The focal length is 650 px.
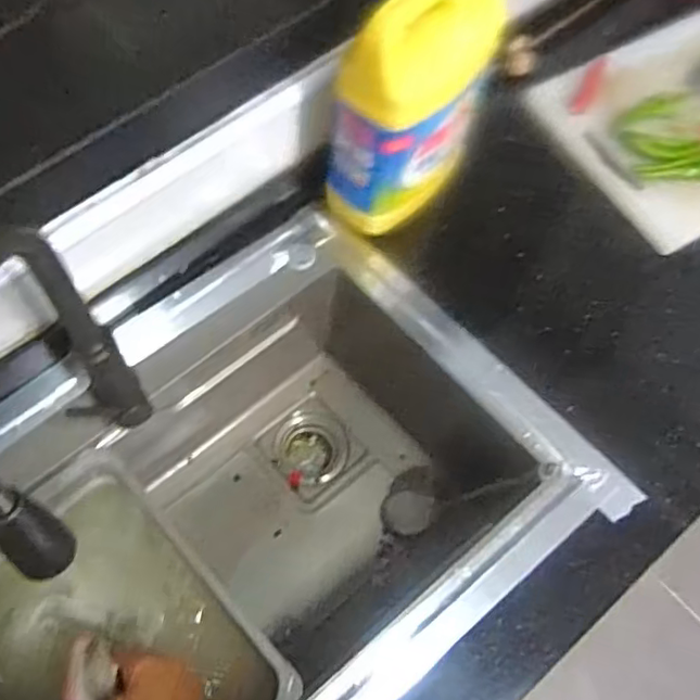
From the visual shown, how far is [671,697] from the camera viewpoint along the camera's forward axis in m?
1.417

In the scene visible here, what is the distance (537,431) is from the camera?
0.747 meters

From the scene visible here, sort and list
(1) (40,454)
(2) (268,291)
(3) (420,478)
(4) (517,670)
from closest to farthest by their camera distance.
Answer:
(4) (517,670)
(1) (40,454)
(2) (268,291)
(3) (420,478)

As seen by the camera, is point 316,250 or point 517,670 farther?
point 316,250

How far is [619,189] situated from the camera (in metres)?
0.915

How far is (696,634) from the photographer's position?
57.02 inches

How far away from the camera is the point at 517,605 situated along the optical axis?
653mm

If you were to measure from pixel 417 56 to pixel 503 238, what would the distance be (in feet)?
0.911

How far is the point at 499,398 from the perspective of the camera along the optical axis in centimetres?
75.4

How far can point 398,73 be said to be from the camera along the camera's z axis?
2.154 ft

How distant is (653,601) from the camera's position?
1.464m

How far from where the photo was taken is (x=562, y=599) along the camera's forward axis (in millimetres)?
663

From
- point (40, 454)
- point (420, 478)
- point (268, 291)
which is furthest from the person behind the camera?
point (420, 478)

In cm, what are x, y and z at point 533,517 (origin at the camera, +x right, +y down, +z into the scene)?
(19.5, 18.2, 69.9)

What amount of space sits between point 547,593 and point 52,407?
568 mm

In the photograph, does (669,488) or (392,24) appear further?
(669,488)

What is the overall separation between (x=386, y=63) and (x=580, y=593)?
55.3cm

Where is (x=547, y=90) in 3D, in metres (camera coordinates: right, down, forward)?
(0.263, -0.342, 0.971)

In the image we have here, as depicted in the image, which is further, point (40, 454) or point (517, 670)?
point (40, 454)

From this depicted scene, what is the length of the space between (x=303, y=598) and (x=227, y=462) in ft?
0.707

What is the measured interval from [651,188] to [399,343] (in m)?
0.376

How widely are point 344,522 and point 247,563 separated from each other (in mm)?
144

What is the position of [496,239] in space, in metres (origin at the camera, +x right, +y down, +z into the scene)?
(0.182, -0.133, 0.875)
